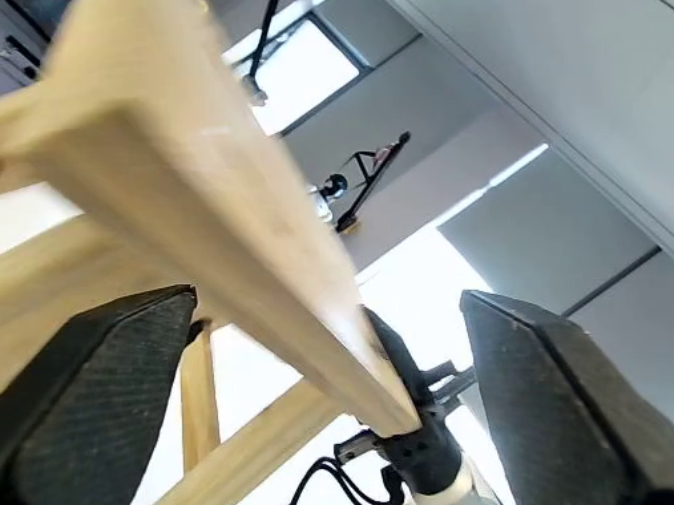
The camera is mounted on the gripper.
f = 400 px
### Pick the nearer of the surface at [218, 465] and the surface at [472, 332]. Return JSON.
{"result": "surface at [472, 332]"}

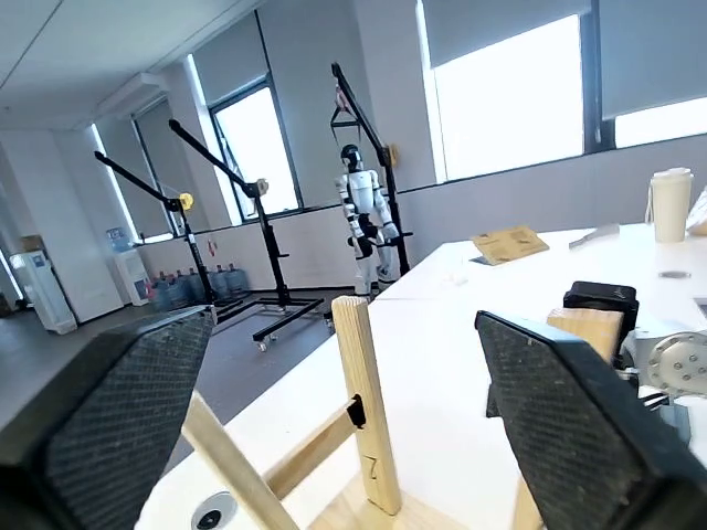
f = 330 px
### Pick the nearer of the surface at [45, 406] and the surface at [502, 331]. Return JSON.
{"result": "surface at [45, 406]"}

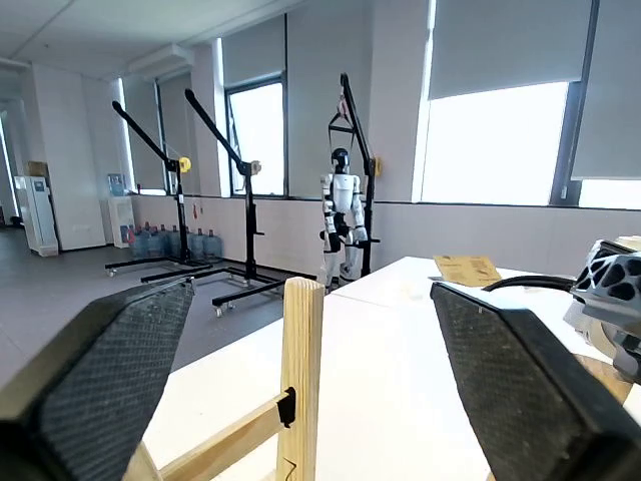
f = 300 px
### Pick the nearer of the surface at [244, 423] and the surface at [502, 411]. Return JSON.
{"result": "surface at [502, 411]"}

